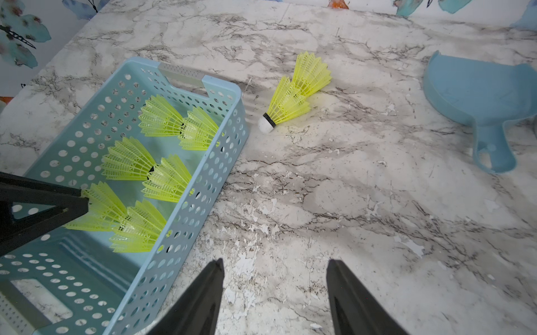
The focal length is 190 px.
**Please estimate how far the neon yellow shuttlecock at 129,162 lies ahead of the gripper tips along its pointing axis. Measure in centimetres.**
17.4

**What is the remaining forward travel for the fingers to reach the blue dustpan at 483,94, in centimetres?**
23.2

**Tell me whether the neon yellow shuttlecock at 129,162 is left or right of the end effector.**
left

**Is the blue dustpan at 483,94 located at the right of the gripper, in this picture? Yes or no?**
Yes

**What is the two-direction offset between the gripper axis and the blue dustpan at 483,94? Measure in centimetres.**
right by 31.4, up by 5.3

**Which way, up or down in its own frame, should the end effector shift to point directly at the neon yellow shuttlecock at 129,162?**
down

